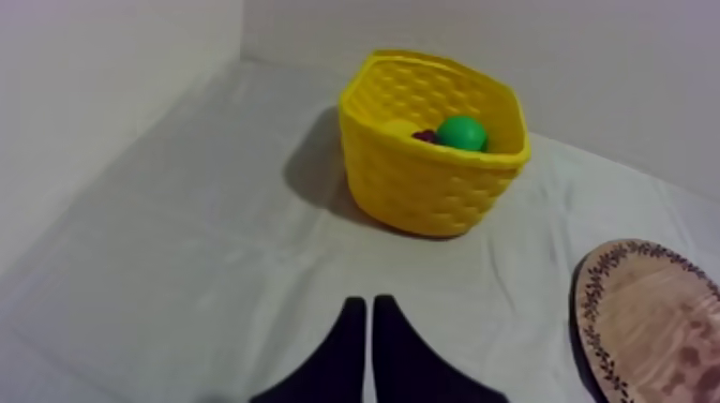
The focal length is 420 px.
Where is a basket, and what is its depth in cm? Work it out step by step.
Location: (434, 182)
Endpoints: (338, 107), (510, 182)
Size in pixels = √((510 − 338)² + (182 − 107)²) = 188 px
Actual size ≈ 17.2 cm
Distance = focal length × actual size / size in pixels = 420 × 17.2 / 188 = 38.4 cm
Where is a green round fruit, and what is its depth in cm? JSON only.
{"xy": [461, 132], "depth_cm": 46.3}
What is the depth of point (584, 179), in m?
0.543
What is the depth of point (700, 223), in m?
0.514
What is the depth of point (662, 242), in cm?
45.8
